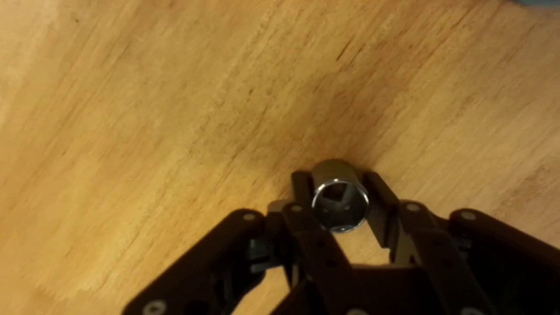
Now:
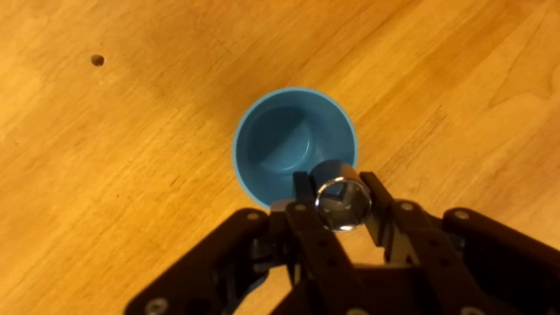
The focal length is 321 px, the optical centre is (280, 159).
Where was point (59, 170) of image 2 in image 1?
[144, 64]
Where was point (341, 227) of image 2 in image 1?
moved
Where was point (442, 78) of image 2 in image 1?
out of view
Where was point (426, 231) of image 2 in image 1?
on the gripper
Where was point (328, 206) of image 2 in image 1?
moved
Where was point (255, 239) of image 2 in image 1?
on the gripper
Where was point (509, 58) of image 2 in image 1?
out of view
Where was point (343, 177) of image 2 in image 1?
moved
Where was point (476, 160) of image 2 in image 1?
out of view
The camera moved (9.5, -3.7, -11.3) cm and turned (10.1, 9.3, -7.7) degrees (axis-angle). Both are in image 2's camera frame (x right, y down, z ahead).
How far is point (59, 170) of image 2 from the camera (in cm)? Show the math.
In image 1: (144, 64)
Lens distortion: small
Without the rotation = (144, 64) rotated by (-10.1, -9.3, 7.7) degrees = (96, 96)
Disparity in y = 96 - 170 = -74 px
Pixels from centre = 96 - 159 = -63 px
Depth = (focal length × move down - pixels from centre × move ahead) / disparity = (321 × (-3.7) - (-63) × (-11.3)) / (-74) = (-1187.7 - 711.9) / (-74) = -1899.6 / (-74) = 25.7 cm
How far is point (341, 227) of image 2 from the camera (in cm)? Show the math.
In image 1: it moved, so can't triangulate
Estimated depth ≈ 15.3 cm
